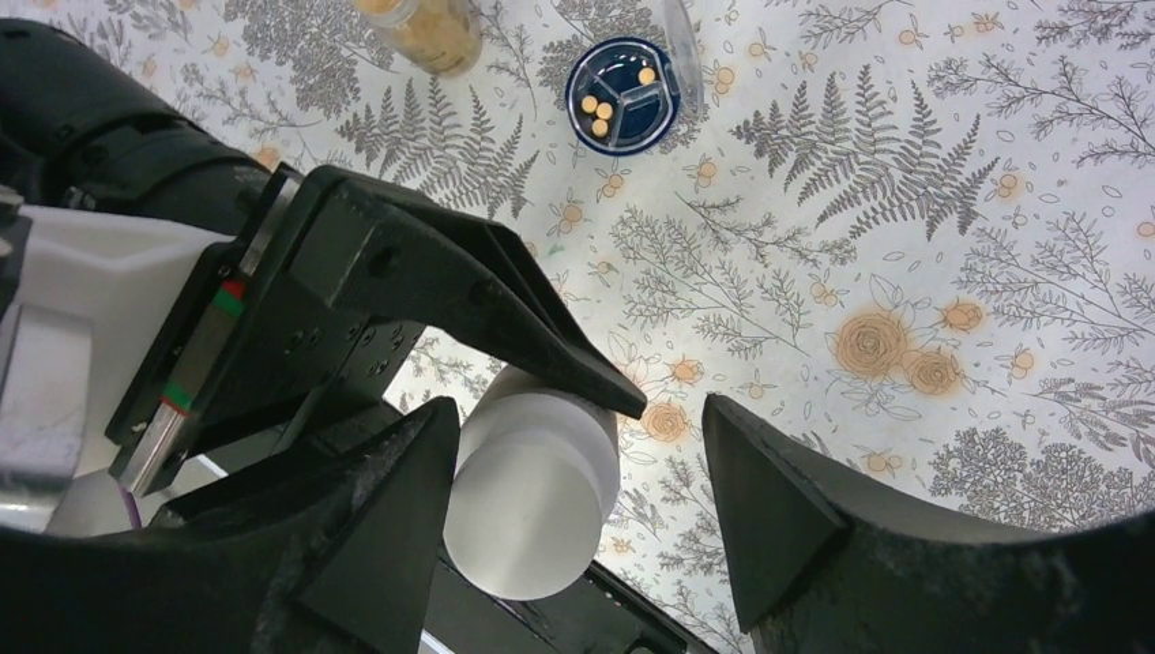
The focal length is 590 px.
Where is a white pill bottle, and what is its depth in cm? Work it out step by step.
Location: (540, 473)
Endpoints: (490, 593), (565, 392)
Apparent span = sqrt((565 - 490)^2 + (593 - 392)^2) = 215 px
Real span ≈ 5.5 cm
Depth = focal length * real span / apparent span = 590 * 5.5 / 215 = 15.1 cm
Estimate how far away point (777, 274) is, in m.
0.384
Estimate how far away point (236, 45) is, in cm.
44.8
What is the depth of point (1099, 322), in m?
0.348
